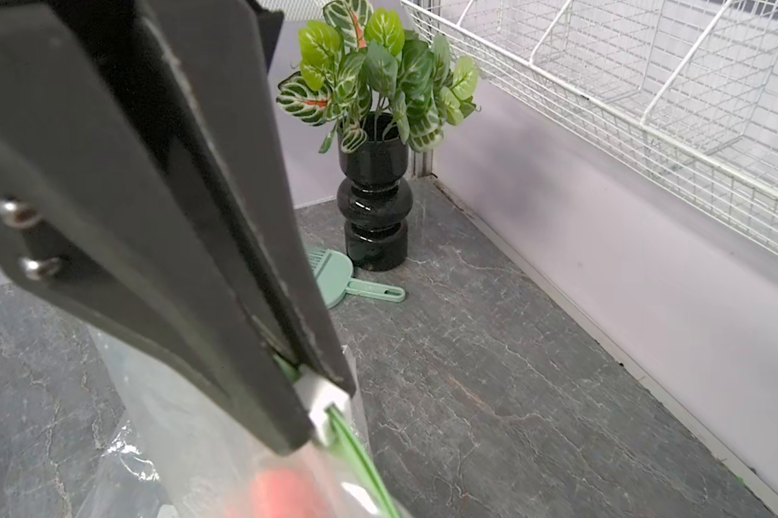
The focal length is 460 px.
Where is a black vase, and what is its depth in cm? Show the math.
Pixel: (377, 202)
Edge pixels: (375, 116), (375, 271)
Apparent span = 271 − 116 = 155 px
Physical span ≈ 20.1 cm
Distance from the camera = focal length × physical span ÷ apparent span = 460 × 20.1 ÷ 155 = 59.7 cm
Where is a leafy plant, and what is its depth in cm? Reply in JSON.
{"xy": [385, 72], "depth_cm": 47.2}
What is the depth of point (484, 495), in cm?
44.0
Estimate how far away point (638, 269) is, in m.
0.543
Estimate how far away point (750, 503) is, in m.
0.447
